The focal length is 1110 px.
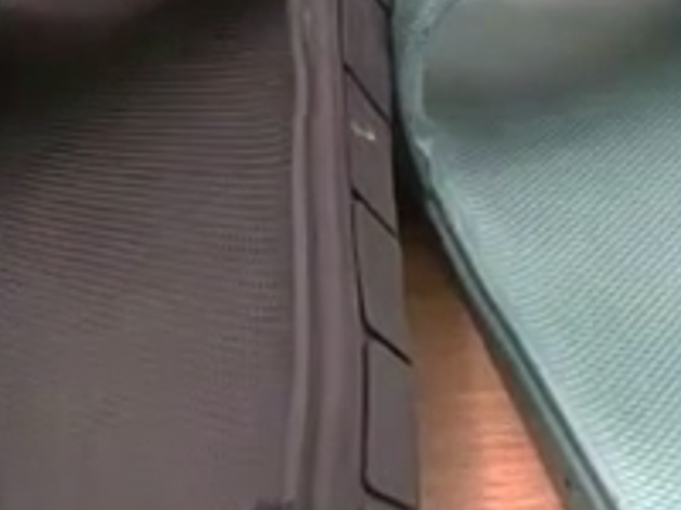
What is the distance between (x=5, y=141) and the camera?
0.216 meters

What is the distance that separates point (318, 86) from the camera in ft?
0.602

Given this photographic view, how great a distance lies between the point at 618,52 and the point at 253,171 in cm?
8.7

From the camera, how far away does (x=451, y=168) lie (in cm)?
21.4

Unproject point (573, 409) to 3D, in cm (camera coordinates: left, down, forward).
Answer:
(-3.7, 2.5, 17.3)

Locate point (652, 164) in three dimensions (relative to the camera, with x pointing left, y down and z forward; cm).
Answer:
(-5.8, -1.7, 20.5)

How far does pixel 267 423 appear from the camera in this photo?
15.4cm

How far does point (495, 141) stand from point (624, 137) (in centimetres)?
2.5

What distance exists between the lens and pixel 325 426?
148mm

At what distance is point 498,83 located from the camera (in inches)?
8.91

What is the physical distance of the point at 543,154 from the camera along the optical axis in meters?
0.212

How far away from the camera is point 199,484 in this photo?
6.01 inches

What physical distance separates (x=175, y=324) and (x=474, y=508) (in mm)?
62

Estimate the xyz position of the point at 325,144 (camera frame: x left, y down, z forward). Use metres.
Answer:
(0.002, -0.017, 0.178)

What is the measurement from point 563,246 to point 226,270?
0.203 feet

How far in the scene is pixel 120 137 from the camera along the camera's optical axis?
20.2 centimetres

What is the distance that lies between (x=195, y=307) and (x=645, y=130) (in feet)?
0.312
